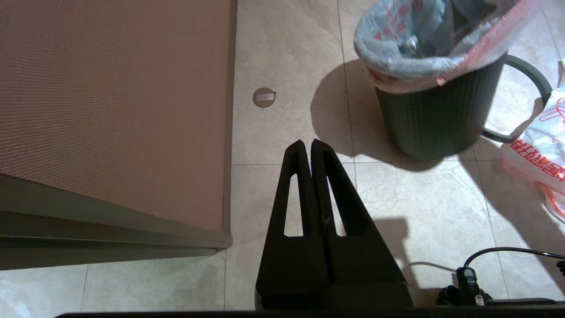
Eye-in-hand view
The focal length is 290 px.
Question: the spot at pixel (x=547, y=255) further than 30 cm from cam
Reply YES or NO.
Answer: YES

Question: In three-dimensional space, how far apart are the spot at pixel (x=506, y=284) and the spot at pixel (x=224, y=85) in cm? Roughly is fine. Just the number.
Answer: 79

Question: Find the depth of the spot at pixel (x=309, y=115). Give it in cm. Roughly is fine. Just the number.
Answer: 78

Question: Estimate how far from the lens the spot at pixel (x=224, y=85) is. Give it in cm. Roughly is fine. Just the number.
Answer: 69

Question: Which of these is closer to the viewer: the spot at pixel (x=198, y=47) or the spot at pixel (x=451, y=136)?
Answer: spot at pixel (x=198, y=47)

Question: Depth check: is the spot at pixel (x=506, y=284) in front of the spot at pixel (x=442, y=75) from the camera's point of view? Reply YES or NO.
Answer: NO

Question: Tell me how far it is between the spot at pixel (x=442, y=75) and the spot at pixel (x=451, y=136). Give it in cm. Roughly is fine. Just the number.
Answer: 22

